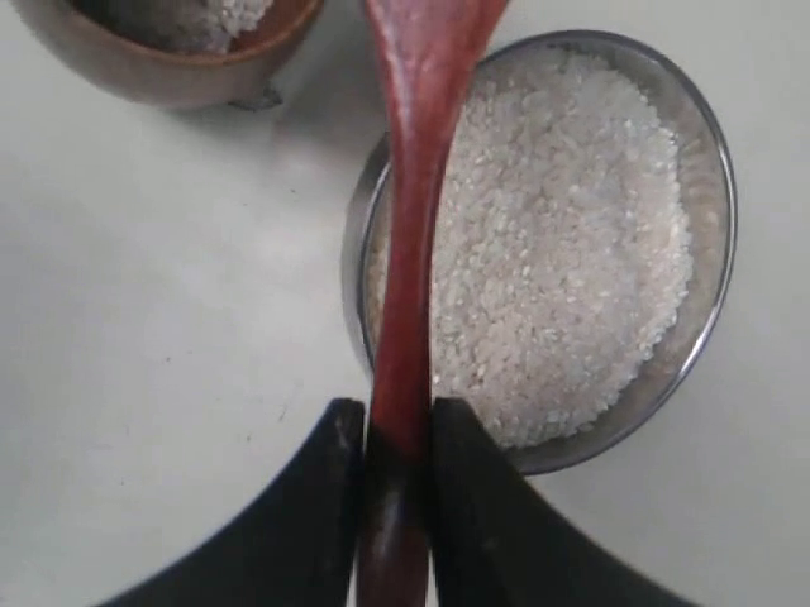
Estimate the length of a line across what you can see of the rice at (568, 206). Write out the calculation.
Physical size ≈ 12.6 cm
Edge pixels: (545, 439), (583, 55)
Size in pixels = √((583 - 545)² + (439 - 55)²) = 386 px
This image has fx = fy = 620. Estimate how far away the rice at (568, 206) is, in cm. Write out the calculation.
Distance from the camera = focal length · physical size / size in pixels = 620 · 12.6 / 386 = 20.2 cm
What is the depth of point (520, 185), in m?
0.188
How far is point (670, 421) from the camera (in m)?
0.324
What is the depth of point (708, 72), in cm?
27.7
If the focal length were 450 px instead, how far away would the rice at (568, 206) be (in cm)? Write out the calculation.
Distance from the camera = focal length · physical size / size in pixels = 450 · 12.6 / 386 = 14.7 cm
